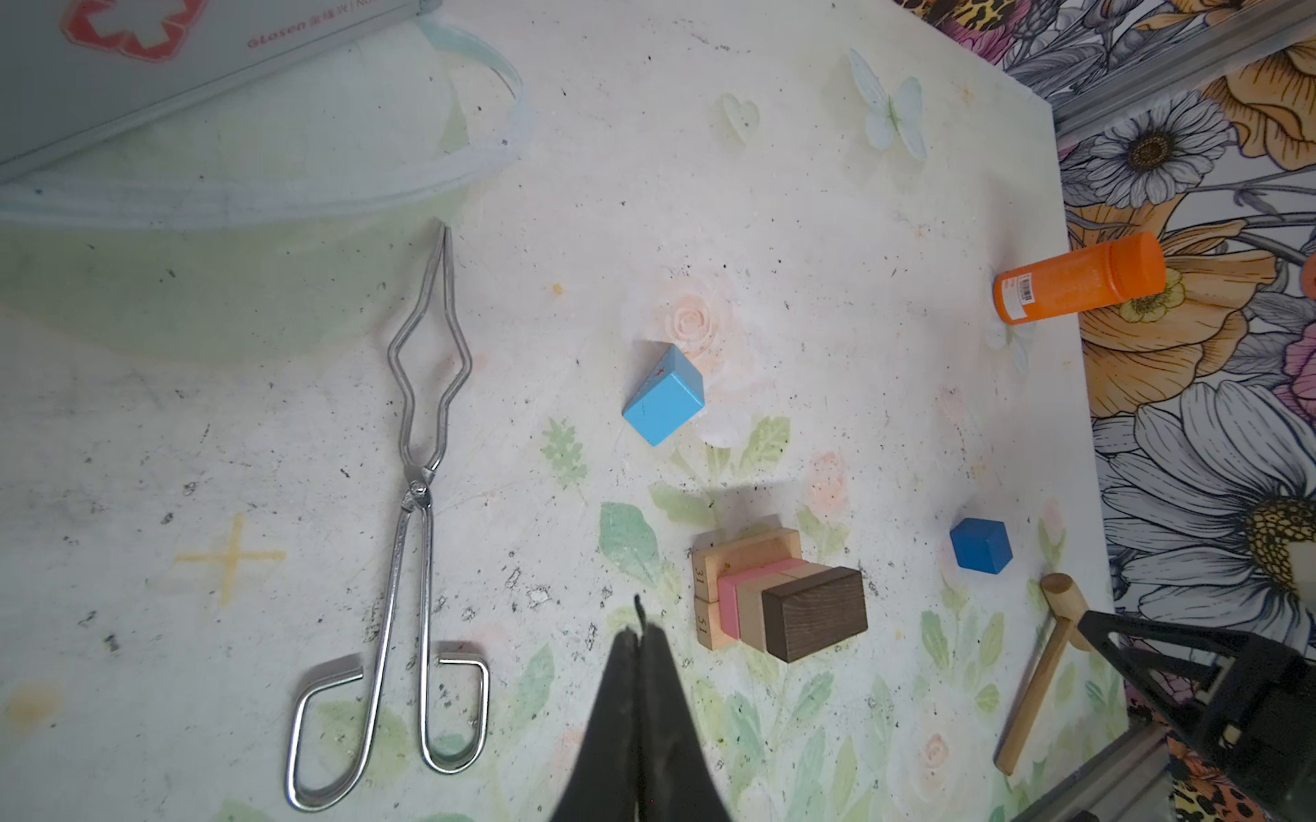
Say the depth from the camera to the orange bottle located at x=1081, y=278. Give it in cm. 40.9 centimetres
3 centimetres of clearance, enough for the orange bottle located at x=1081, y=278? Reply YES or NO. NO
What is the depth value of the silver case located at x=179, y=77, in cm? 17.5 centimetres
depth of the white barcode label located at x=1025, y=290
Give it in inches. 17.6 inches
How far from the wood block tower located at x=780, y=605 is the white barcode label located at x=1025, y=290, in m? 0.423 metres
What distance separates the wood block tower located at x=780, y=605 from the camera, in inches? 8.9 inches
